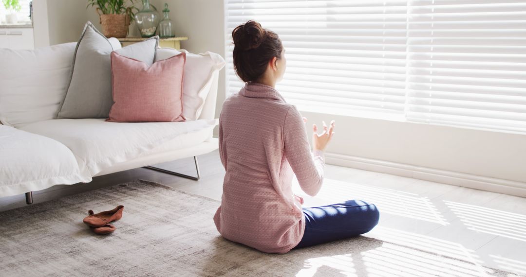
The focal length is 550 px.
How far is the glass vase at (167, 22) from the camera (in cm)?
474.6
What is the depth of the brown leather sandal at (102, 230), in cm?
253.7
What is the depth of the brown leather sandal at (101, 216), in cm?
268.6
